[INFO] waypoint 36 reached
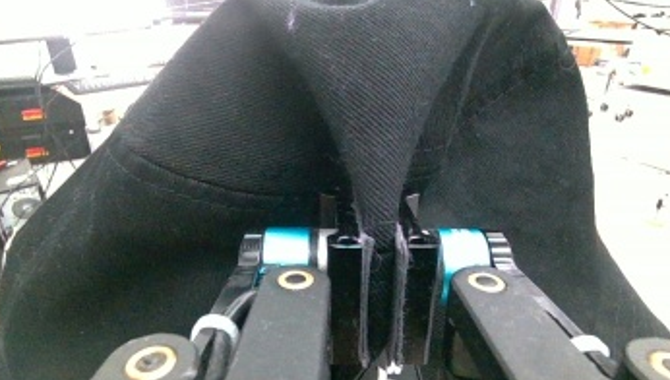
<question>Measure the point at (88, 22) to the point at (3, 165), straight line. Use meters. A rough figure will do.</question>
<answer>The distance separating the point at (88, 22) and the point at (3, 165) is roughly 0.6 metres.</answer>
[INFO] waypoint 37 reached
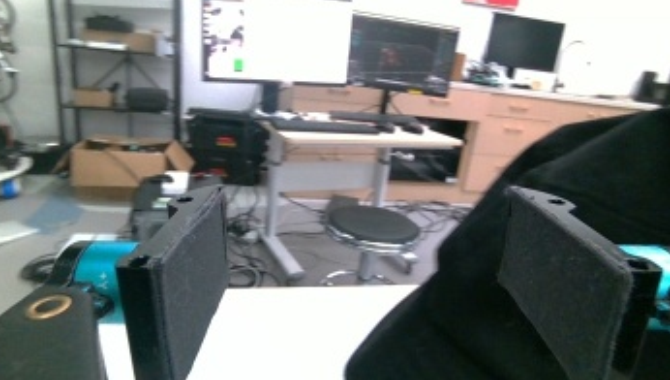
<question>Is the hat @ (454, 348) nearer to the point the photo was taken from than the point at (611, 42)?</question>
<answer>yep</answer>
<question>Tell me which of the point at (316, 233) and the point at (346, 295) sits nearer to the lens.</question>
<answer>Depth-wise, of the point at (316, 233) and the point at (346, 295), the nearer is the point at (346, 295).</answer>
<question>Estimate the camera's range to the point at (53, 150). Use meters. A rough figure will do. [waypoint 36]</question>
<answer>As far as I can tell, the point at (53, 150) is 2.5 metres from the camera.</answer>
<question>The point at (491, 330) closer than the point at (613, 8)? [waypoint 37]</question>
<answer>yep</answer>
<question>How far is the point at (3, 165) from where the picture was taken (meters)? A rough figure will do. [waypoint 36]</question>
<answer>The range from the camera to the point at (3, 165) is 1.6 metres.</answer>
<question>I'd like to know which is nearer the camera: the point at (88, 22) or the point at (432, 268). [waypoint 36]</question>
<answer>Checking the point at (88, 22) against the point at (432, 268), the one with less depth is the point at (432, 268).</answer>
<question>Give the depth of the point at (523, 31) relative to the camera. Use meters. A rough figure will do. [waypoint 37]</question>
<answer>The point at (523, 31) lies at roughly 3.3 metres from the camera.</answer>
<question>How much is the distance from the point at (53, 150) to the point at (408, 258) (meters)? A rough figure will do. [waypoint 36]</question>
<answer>The direct distance between the point at (53, 150) and the point at (408, 258) works out to 2.9 metres.</answer>
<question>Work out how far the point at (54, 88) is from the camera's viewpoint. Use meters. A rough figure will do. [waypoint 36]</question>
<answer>In camera coordinates, the point at (54, 88) has a depth of 1.4 metres.</answer>
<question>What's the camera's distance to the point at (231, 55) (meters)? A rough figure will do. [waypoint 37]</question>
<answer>The estimated depth of the point at (231, 55) from the camera is 1.7 metres.</answer>
